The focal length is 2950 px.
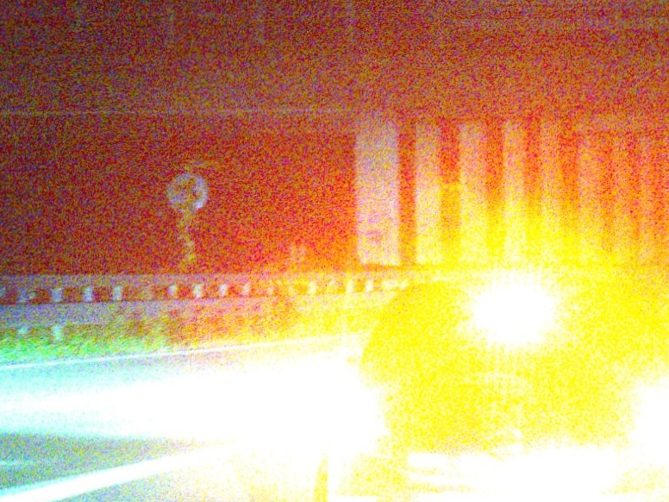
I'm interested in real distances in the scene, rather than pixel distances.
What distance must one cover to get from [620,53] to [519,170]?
13461mm

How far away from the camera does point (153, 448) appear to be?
24073 mm

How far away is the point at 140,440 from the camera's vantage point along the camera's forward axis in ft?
82.8

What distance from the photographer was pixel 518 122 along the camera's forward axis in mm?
79053

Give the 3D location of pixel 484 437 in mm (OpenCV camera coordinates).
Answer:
(551, 681, 10854)

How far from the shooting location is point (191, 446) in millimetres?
24443

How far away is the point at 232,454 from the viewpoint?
922 inches

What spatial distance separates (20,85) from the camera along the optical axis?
6508 cm

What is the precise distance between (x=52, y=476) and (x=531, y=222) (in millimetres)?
58289

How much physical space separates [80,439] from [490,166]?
4951cm

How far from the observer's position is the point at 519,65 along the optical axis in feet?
215

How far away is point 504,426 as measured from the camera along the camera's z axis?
10.9 metres

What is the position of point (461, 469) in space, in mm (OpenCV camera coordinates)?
(465, 793, 10766)

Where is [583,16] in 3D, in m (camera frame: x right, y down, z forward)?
(5.73, -5.35, 67.98)

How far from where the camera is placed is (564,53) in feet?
216
